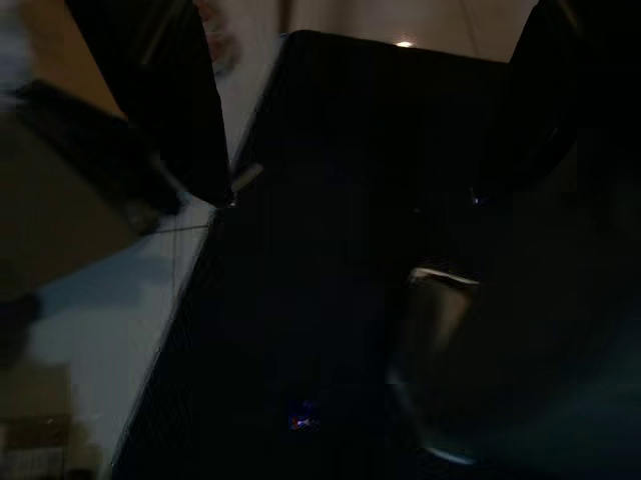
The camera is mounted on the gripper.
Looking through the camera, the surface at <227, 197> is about 11.7 centimetres away.
